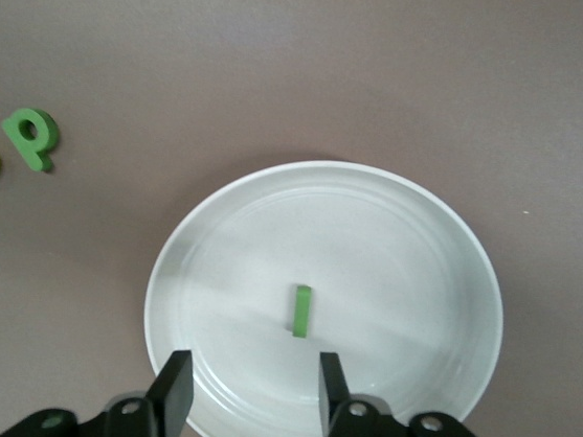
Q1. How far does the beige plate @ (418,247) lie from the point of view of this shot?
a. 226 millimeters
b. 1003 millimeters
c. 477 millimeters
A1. a

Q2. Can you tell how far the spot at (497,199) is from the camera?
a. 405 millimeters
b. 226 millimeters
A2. b

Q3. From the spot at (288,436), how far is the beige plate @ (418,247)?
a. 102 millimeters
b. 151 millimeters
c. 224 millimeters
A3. b

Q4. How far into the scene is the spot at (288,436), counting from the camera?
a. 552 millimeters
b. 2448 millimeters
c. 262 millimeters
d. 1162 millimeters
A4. c

